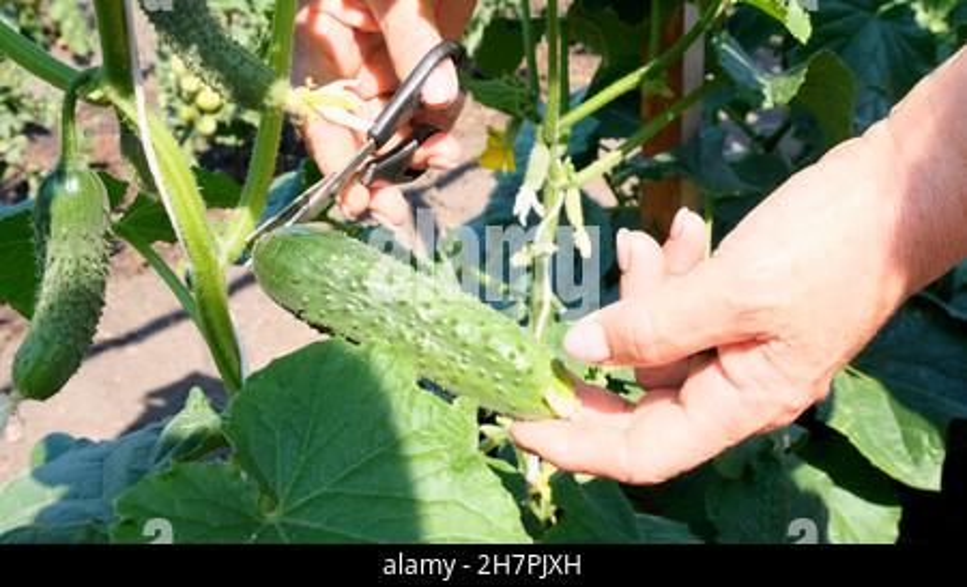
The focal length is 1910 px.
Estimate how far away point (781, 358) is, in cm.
67.7
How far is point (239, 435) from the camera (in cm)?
65.3
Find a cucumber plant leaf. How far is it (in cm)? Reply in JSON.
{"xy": [332, 461], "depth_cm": 64.4}
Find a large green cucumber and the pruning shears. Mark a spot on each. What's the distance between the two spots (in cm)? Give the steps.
Large green cucumber: pixel (413, 319), depth ≈ 69.6 cm
Pruning shears: pixel (374, 142), depth ≈ 76.4 cm
Offset across the image ≈ 7.2 cm
Depth offset = 76.4 - 69.6 = 6.8 cm
Straight-line distance = sqrt(offset across the image^2 + depth offset^2) = sqrt(7.2^2 + 6.8^2) = 9.9 cm
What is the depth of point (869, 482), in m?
1.01
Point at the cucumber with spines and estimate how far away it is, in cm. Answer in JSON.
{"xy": [65, 267], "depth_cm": 63.6}
